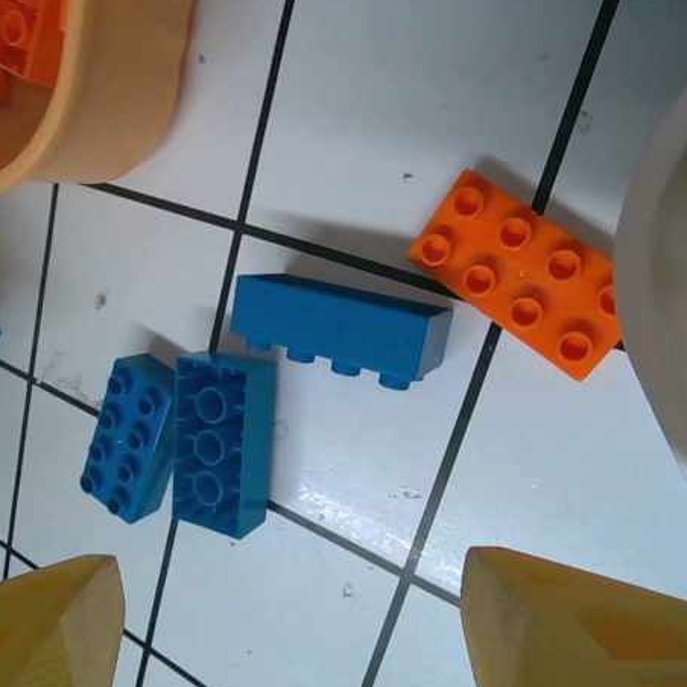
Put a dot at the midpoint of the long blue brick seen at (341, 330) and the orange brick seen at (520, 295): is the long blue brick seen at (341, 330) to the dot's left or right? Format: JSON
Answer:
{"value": "left"}
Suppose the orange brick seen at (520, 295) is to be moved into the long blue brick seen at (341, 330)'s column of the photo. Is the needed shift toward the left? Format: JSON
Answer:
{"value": "yes"}
